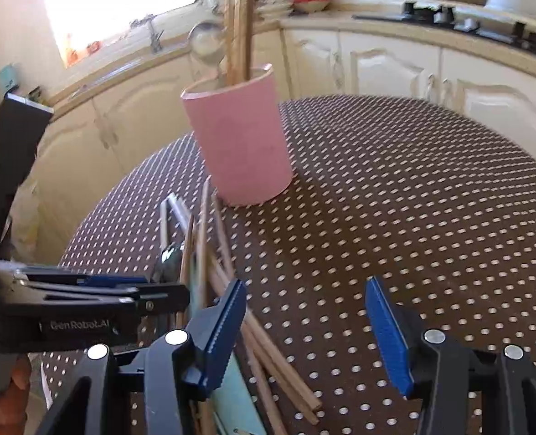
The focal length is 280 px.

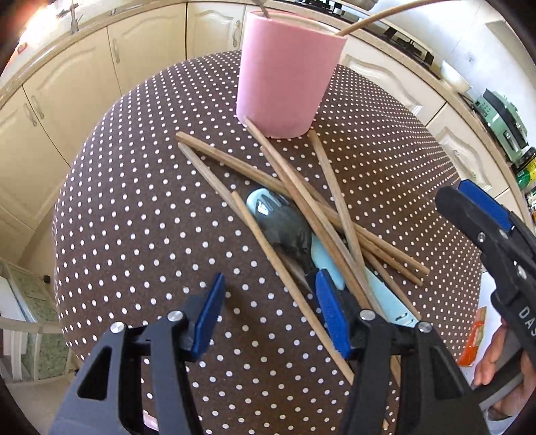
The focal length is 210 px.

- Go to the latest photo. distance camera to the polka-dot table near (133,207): 13.1 centimetres.
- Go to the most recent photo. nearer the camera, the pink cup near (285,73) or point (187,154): The pink cup near (285,73).
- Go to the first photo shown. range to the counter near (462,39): 41.9 centimetres.
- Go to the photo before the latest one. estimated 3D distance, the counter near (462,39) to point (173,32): 150.3 centimetres.
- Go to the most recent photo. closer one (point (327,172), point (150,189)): Point (150,189).
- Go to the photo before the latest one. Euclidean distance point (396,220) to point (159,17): 173.6 centimetres.
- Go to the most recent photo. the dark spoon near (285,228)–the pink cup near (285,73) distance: 11.3 centimetres.
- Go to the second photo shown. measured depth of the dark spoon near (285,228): 13.5 centimetres.
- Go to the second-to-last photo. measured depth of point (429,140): 27.5 centimetres.
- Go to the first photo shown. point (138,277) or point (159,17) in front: Point (138,277).
